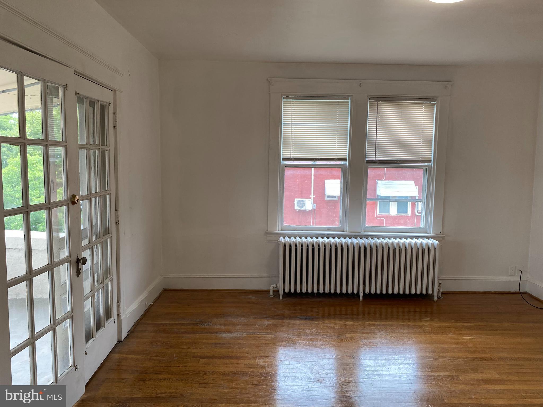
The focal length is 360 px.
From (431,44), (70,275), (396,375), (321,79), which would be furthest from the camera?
(321,79)

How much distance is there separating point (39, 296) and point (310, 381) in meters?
1.96

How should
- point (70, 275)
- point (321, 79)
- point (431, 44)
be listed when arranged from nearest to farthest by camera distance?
point (70, 275)
point (431, 44)
point (321, 79)

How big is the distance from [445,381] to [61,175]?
314 centimetres

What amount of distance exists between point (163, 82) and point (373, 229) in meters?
3.25

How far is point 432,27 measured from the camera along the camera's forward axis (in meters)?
3.13

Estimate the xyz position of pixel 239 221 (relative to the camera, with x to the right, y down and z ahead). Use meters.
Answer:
(-0.42, 0.24, 4.60)

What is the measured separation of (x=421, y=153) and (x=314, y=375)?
308cm

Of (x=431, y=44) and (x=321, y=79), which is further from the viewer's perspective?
(x=321, y=79)

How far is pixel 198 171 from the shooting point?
450 centimetres

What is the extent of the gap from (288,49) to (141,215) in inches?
94.4

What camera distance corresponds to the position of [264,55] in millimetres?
4098

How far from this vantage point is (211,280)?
15.3ft

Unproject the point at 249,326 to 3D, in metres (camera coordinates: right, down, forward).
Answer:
(-0.23, 1.27, 3.68)

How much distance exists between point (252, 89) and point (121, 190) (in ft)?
6.87

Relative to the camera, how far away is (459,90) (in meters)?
4.43

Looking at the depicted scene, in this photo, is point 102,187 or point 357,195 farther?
point 357,195

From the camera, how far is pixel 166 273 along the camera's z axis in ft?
15.3

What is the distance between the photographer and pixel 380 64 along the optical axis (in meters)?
4.38

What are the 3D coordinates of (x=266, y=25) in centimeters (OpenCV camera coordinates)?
(-4, -158, 317)

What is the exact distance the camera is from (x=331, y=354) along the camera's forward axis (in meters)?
3.13

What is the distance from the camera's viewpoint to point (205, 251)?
4.63 meters

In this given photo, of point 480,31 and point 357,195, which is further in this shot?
point 357,195
